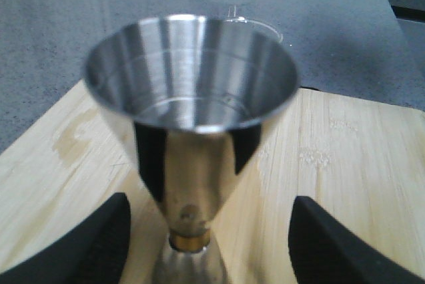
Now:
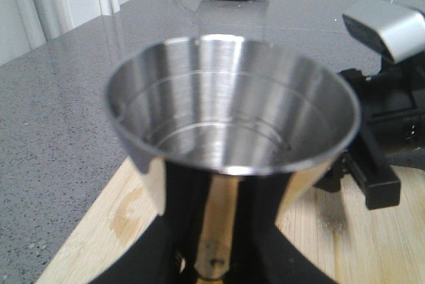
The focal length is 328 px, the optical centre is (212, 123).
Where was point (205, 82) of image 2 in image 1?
moved
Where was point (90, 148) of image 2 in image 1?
[45, 67]
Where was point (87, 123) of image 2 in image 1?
[45, 42]
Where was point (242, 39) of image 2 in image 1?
moved
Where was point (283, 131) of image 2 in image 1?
moved
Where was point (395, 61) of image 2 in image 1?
out of view
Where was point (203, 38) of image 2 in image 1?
moved
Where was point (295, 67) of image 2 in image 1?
moved
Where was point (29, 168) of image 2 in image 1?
out of view
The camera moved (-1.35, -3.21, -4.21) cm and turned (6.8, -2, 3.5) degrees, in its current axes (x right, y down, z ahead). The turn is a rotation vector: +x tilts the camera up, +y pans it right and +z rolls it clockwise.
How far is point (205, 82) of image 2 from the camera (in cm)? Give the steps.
Match in image 1: it moved, so can't triangulate
Estimated depth ~ 8.8 cm
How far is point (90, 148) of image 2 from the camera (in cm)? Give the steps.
Match in image 1: (45, 67)
Lens distortion: small
Without the rotation = (45, 67) rotated by (-6.8, 2, -3.5) degrees = (59, 117)
Disparity in x = 59 - 90 = -31 px
Pixels from centre = 59 - 212 = -153 px
Depth = (focal length * move right - pixels from centre * move ahead) / disparity = (328 * (-1.35) - (-153) * (-4.21)) / (-31) = (-442.8 - 644.13) / (-31) = -1086.93 / (-31) = 35.1 cm
